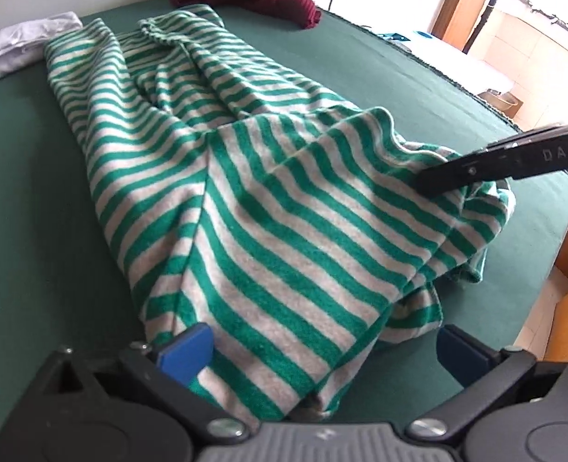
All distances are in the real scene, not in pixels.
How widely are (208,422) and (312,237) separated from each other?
138 mm

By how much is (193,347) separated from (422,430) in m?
0.09

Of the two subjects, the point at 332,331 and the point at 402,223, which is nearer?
the point at 332,331

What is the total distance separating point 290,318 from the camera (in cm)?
16.0

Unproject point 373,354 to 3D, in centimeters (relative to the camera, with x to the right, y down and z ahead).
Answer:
(4.8, 6.8, 17.8)

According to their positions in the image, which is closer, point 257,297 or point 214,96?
point 257,297

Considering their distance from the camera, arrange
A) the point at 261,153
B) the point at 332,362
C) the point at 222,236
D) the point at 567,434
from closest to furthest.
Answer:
the point at 567,434
the point at 332,362
the point at 222,236
the point at 261,153

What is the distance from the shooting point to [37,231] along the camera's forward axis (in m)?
0.19

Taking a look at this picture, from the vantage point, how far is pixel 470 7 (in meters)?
1.18

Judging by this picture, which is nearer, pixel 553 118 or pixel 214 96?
pixel 214 96

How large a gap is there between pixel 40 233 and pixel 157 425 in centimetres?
19.9

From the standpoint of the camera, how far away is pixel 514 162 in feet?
0.48

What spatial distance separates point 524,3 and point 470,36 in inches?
33.22

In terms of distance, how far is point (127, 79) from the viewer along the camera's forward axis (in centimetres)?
31.1

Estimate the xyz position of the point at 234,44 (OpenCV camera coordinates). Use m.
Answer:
(-0.068, -0.230, 0.386)

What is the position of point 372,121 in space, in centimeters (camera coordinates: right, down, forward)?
(5.8, -7.4, 22.1)

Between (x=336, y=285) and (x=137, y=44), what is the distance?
407mm

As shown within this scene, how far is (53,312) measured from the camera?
16.3cm

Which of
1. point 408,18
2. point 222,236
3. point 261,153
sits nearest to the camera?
point 222,236

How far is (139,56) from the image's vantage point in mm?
363

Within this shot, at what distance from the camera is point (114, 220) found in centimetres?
18.5

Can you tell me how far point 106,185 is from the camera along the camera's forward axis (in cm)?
19.6

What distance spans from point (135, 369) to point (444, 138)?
0.36 metres
